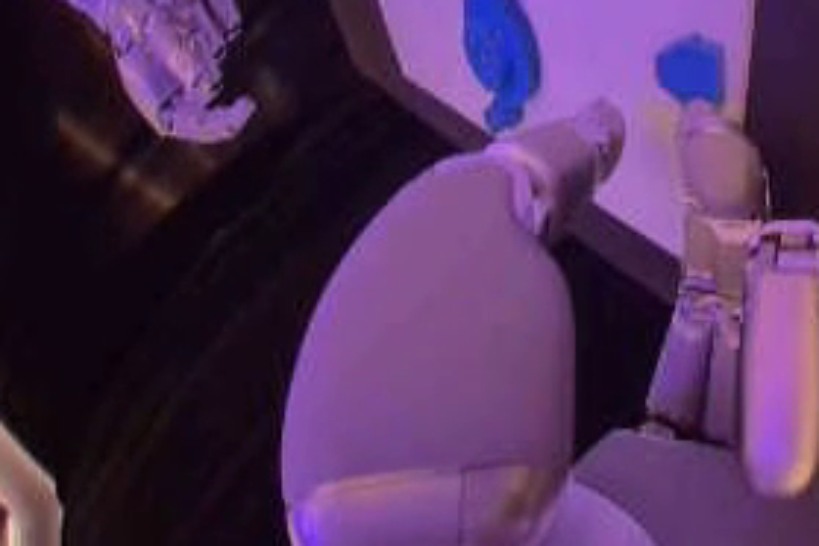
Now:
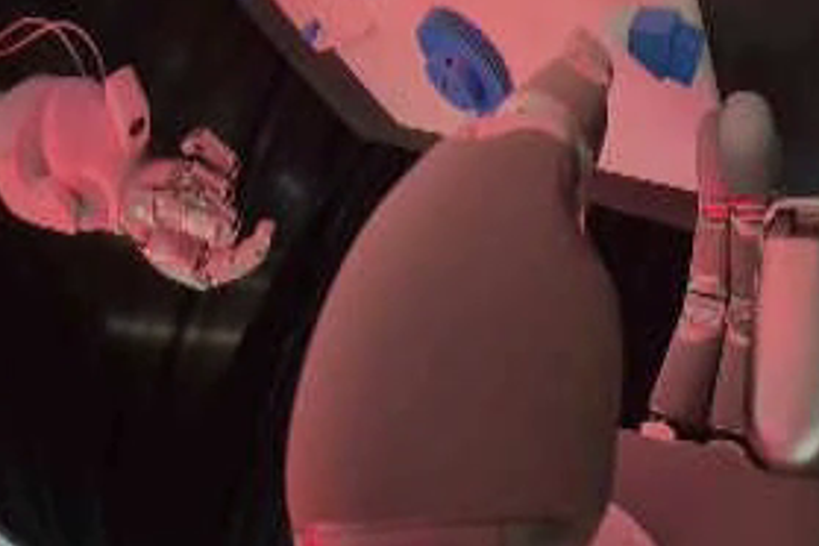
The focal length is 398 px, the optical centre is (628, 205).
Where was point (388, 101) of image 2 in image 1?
[403, 46]
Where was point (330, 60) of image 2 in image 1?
out of view
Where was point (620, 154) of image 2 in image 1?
[619, 189]
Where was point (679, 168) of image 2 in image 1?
[674, 231]
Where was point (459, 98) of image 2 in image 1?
[486, 75]
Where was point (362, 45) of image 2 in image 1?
out of view
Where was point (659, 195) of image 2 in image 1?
[644, 250]
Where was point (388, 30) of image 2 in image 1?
out of view
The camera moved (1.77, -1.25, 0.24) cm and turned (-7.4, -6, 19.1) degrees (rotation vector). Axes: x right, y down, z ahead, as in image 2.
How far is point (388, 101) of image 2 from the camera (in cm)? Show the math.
In image 1: (403, 46)
Lens distortion: too large to triangulate
Depth by eye ≈ 33.9 cm
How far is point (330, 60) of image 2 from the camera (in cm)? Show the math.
In image 1: out of view, so can't triangulate
Depth by eye ≈ 34.4 cm
